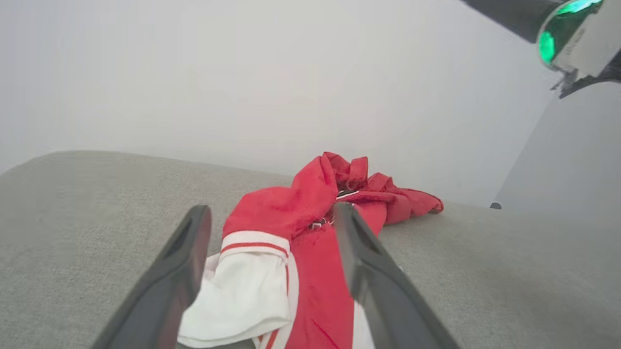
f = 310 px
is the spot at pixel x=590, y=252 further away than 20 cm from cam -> yes
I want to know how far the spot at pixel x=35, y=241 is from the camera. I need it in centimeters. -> approx. 25.7 cm
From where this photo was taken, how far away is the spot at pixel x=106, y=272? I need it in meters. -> approx. 0.242 m
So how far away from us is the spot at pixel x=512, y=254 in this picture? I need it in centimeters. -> approx. 33.7 cm
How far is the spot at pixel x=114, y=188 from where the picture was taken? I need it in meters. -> approx. 0.336 m
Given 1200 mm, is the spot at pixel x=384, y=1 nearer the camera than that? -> yes
